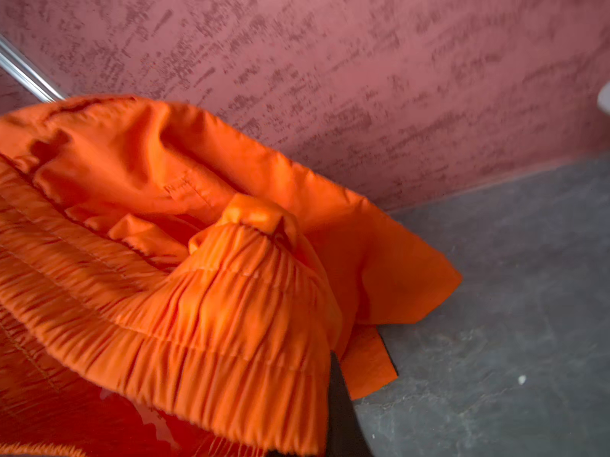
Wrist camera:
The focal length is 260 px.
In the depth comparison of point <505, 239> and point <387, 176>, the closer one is point <505, 239>.
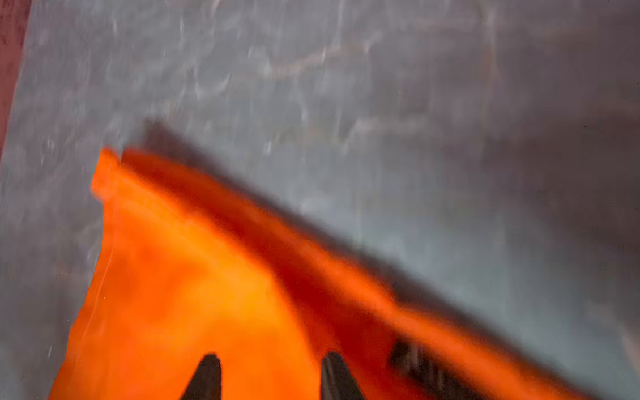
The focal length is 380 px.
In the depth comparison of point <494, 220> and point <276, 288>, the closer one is point <494, 220>.
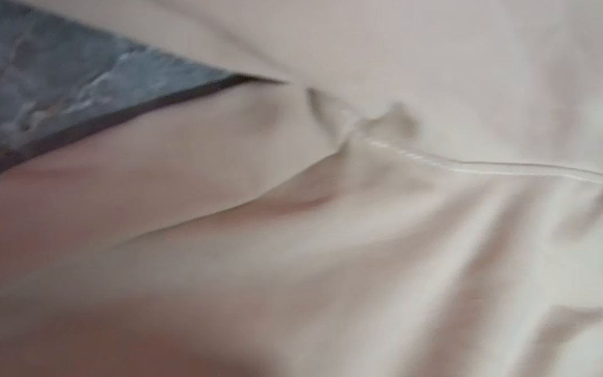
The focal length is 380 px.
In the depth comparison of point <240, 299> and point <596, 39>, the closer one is point <240, 299>.
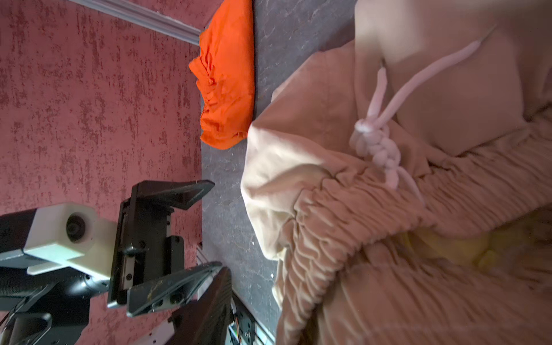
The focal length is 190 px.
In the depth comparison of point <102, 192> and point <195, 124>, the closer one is point <102, 192>.
